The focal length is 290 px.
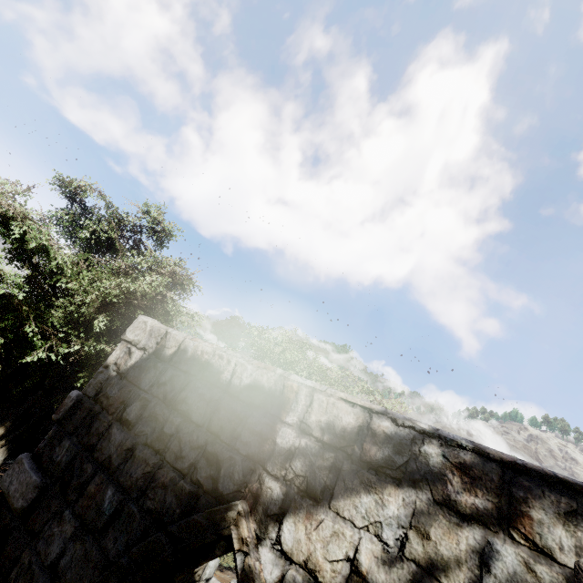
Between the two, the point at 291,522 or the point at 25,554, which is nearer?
the point at 291,522

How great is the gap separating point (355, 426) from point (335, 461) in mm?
326

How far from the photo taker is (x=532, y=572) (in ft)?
5.73

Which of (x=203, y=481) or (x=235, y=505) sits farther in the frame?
(x=203, y=481)

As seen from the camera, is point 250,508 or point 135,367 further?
point 135,367

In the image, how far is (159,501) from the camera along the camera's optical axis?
9.04 feet

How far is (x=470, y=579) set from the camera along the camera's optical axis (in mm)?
1812

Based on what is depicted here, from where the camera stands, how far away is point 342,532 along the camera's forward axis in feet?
7.09

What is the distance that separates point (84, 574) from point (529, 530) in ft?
11.8

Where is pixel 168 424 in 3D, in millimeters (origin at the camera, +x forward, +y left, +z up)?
(3229, 1367, -1468)

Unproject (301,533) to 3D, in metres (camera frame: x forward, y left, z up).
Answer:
(2.24, -0.08, -1.86)

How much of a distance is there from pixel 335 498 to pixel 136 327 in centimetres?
356

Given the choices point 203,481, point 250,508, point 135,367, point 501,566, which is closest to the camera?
point 501,566

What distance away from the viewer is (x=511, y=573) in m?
1.77

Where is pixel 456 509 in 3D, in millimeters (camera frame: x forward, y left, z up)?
(2021, -1147, -1513)

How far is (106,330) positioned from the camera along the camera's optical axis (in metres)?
7.83

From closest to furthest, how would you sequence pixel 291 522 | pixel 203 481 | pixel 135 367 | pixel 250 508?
pixel 291 522 < pixel 250 508 < pixel 203 481 < pixel 135 367

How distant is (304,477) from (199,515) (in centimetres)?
95

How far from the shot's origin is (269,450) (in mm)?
2689

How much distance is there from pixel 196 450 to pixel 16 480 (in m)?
2.37

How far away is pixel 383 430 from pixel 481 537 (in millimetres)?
850

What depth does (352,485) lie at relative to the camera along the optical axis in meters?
2.31

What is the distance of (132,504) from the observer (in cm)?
283
